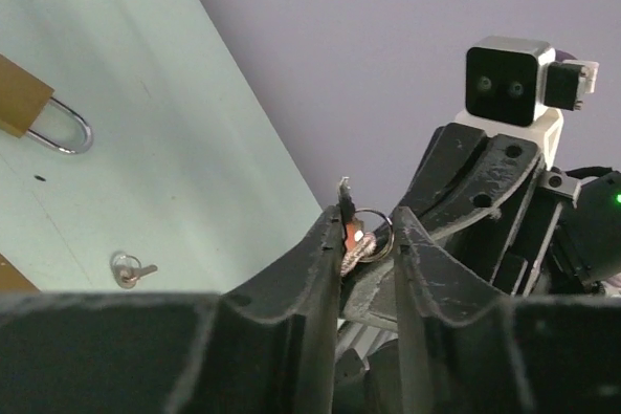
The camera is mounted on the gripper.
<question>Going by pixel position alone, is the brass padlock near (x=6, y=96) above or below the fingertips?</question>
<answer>above</answer>
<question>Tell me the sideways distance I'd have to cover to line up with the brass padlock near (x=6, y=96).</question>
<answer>left: 30.4 cm</answer>
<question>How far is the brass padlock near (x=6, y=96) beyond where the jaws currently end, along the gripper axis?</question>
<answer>around 19.9 cm</answer>
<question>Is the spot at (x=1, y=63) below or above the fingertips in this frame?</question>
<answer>above</answer>
